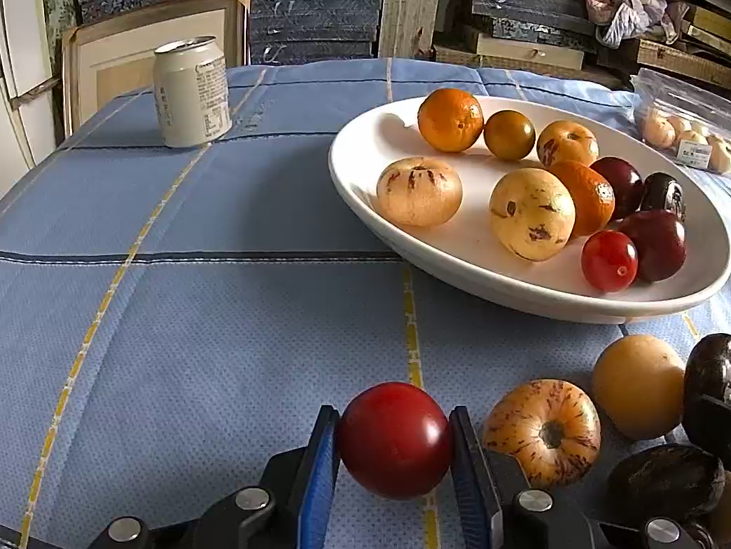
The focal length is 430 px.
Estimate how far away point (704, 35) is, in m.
0.889
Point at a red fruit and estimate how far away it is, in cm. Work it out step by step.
Location: (391, 437)
Edges: (359, 395), (433, 487)
Span in the image = sqrt((433 - 359)^2 + (487 - 395)^2) = 118 px
Actual span: about 3.2 cm
Distance from the camera = focal length * actual span / span in the image = 430 * 3.2 / 118 = 11.7 cm
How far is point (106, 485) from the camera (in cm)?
12.7
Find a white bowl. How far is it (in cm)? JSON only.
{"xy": [531, 292], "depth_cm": 15.8}
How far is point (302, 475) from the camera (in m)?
0.089
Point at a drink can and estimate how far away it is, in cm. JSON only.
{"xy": [192, 89], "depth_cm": 28.0}
